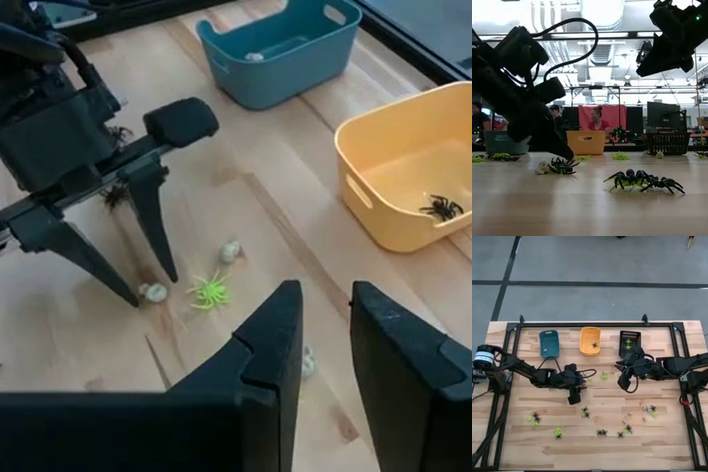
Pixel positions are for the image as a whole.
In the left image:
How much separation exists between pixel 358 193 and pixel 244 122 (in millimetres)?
161

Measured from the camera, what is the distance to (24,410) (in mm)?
36

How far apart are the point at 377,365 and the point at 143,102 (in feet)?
1.37

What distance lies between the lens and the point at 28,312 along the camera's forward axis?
0.31m

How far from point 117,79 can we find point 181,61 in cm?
7.2

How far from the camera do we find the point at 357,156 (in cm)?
33.4

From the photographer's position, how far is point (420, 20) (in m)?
2.07

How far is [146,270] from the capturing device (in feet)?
1.06

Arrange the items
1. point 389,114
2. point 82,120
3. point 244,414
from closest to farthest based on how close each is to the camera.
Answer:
1. point 244,414
2. point 82,120
3. point 389,114

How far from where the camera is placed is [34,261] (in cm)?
34.1

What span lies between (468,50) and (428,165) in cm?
197.1

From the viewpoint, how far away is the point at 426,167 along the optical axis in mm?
350

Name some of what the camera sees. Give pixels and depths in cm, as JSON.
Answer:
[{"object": "black spider", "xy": [442, 207], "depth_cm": 32.0}]

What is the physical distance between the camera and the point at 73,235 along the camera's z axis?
0.27m

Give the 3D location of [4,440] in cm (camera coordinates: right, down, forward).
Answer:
(-1.8, 1.6, 3.7)

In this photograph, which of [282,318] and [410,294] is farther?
[410,294]

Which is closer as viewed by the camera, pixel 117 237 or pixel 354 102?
pixel 117 237

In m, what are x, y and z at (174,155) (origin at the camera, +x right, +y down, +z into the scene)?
(-0.055, -0.073, 0.396)
